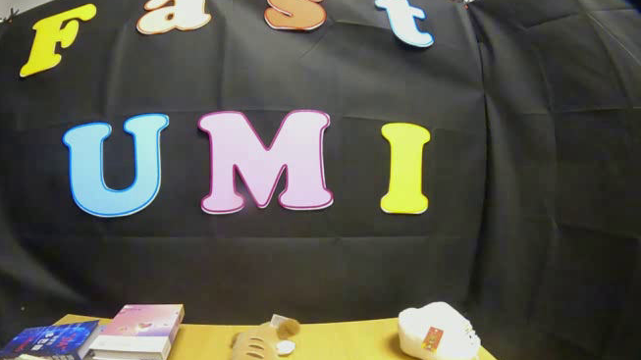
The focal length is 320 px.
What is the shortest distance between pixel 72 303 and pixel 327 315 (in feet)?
2.777

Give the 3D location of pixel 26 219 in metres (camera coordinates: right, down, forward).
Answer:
(-0.930, 0.084, 0.712)

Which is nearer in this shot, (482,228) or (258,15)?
(258,15)

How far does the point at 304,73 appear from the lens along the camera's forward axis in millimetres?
905

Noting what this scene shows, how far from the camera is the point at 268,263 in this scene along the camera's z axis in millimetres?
850

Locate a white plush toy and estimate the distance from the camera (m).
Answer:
(439, 334), 0.492 m

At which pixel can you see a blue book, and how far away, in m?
[50, 341], 0.440 m

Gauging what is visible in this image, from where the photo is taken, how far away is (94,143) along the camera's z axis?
0.769 meters

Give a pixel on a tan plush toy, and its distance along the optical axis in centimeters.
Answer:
(249, 358), 48.5 centimeters

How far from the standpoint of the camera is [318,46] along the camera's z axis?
3.022 feet

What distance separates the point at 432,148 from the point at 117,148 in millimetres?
935

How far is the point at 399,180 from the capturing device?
946 mm

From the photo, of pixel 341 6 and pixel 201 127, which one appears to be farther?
pixel 341 6

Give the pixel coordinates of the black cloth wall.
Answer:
(568, 172)

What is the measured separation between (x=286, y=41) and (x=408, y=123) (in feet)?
1.510

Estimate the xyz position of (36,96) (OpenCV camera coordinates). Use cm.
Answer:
(-90.0, -39.7, 73.2)

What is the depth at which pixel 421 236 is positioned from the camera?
37.57 inches

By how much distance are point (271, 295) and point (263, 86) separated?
2.242ft

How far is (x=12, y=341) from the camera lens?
0.411 metres

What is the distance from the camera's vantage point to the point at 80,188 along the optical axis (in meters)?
0.754
